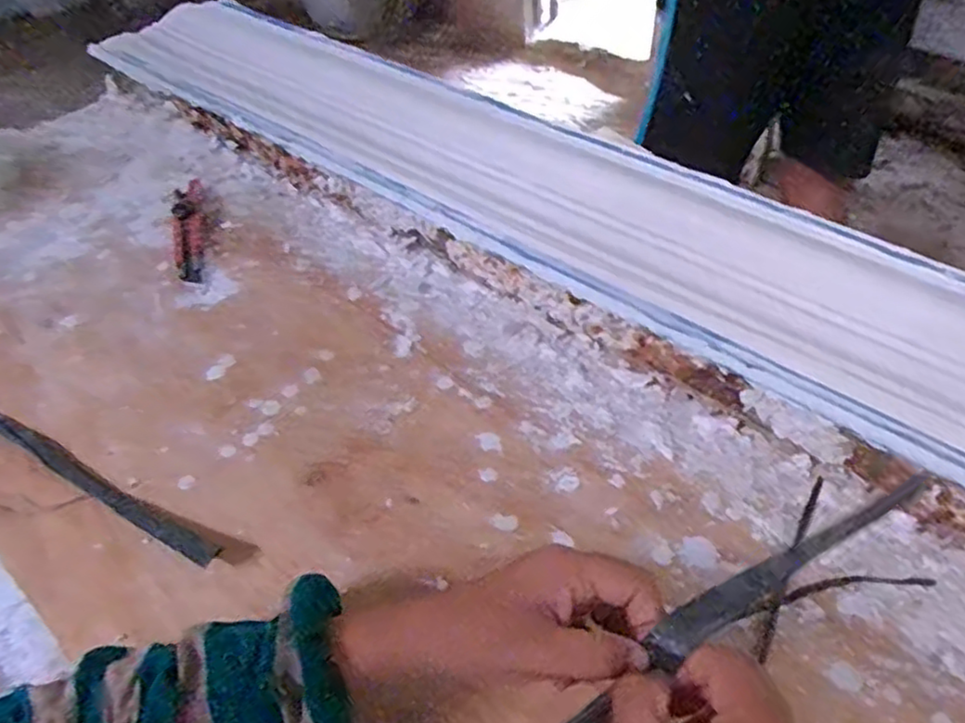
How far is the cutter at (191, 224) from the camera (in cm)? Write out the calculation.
Edges: (190, 180), (195, 283)
Physical size across the view ≈ 9.9 cm
Size in pixels = √((195 - 190)² + (283 - 180)²) = 103 px
Focal length ≈ 690 px
Distance = focal length × physical size / size in pixels = 690 × 9.9 / 103 = 66.3 cm
